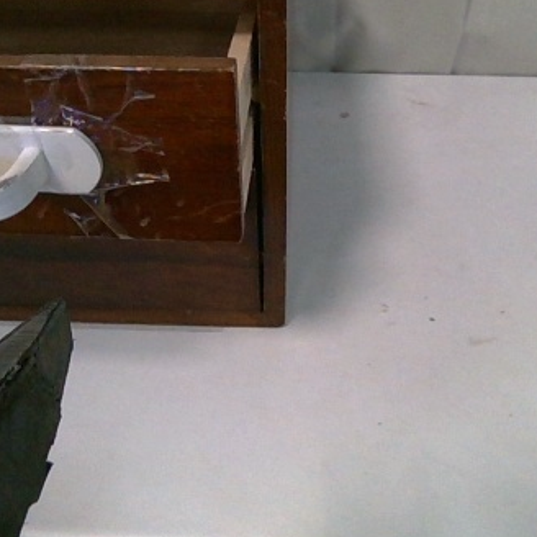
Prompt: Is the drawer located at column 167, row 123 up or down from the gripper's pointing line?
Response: down

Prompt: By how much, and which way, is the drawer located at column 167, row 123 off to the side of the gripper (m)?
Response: left 0.048

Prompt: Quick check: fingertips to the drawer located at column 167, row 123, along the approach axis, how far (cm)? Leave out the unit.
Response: 14.2

